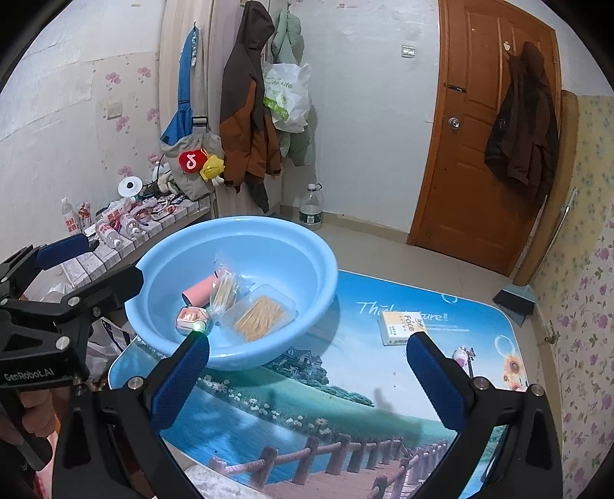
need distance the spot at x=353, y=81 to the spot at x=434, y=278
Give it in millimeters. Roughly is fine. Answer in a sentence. My estimate is 1330 mm.
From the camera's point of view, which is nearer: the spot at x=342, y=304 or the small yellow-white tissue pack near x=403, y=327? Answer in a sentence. The small yellow-white tissue pack near x=403, y=327 is in front.
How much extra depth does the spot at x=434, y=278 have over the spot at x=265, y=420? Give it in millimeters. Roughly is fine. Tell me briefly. Just about 1091 mm.
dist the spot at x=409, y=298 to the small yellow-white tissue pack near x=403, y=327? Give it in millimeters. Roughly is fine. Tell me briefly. Just about 96 mm.
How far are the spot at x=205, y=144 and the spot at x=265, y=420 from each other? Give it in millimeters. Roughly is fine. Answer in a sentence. It's about 1037 mm.
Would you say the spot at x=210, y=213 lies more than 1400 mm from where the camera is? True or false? False.
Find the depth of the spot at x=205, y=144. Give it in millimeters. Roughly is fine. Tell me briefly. Roughly 867 mm.
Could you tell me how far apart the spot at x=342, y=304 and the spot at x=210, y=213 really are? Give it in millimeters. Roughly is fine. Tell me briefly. Around 982 mm.
